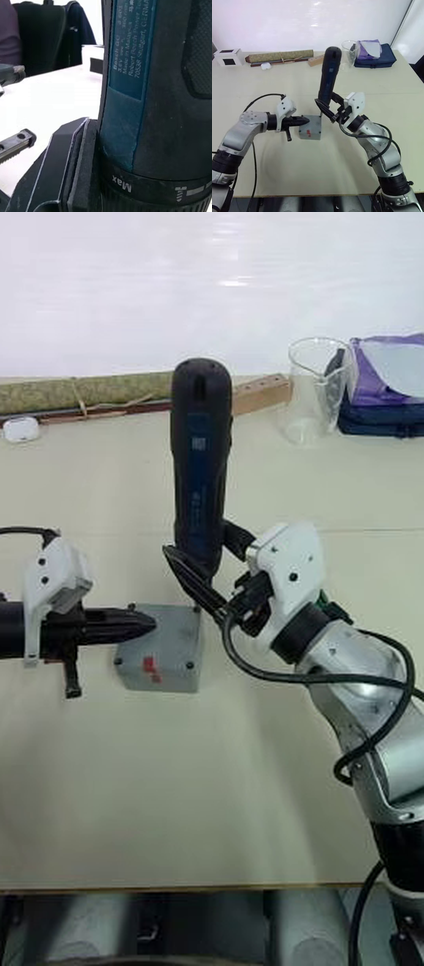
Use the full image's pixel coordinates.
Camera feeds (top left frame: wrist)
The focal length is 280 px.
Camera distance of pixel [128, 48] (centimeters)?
Approx. 6 centimeters.
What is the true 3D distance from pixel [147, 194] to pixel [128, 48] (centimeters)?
Approx. 4 centimeters.
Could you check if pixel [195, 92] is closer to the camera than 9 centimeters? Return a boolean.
True
